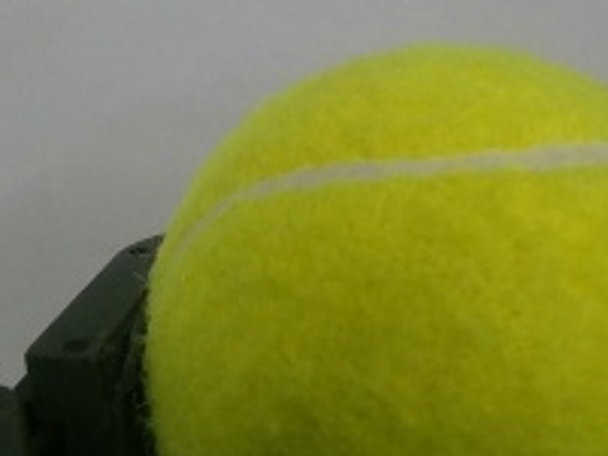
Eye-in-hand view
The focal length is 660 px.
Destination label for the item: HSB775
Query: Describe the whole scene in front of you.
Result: A bright yellow-green ball with a pale curved seam fills most of the view and runs off the right and bottom edges. A dark, angular gripper part touches or sits close to its left side. Behind them is a plain grey surface with nothing else on it.
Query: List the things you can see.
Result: A tennis ball, a dark gripper finger and a plain grey background.
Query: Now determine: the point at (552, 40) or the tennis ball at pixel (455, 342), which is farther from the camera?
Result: My answer is the point at (552, 40).
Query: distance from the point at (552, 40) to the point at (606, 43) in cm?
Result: Around 1.7 centimeters, point to point.
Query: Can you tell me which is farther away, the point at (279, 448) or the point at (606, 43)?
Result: The point at (606, 43) is the farther one.
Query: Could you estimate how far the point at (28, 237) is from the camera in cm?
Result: The point at (28, 237) sits about 13.9 centimeters away.
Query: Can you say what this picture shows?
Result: It shows a close-up of a fuzzy yellow-green tennis ball next to a dark gripper finger, against a plain grey background.
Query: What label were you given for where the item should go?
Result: HSB775
